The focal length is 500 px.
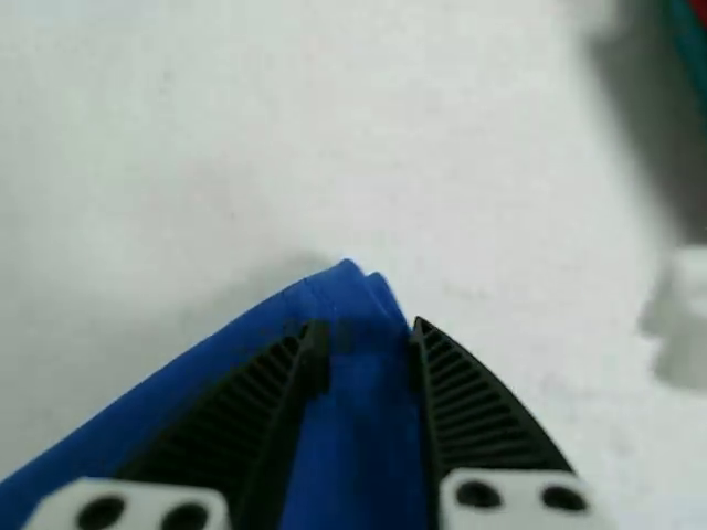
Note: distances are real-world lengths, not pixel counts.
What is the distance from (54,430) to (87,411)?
1.2 centimetres

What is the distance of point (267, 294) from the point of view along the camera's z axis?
0.522 ft

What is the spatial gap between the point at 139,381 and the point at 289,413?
74mm

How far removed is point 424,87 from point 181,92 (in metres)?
0.078

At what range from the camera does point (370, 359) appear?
0.141m

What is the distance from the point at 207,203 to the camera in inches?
6.25

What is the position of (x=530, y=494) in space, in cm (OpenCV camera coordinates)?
(2.6, 3.4, 7.4)

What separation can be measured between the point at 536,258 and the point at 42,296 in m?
0.157

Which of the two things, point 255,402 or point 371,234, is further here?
point 371,234

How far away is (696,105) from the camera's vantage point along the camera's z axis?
165 millimetres

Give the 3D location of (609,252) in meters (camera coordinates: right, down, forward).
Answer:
(0.083, -0.004, 0.163)

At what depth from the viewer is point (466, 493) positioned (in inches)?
3.01

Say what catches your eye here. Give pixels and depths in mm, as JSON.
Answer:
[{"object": "blue shirt", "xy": [356, 453], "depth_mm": 142}]

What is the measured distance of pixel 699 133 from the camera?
0.539 feet

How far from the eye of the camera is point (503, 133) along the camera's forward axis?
0.533 ft

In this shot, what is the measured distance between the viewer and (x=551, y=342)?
162mm
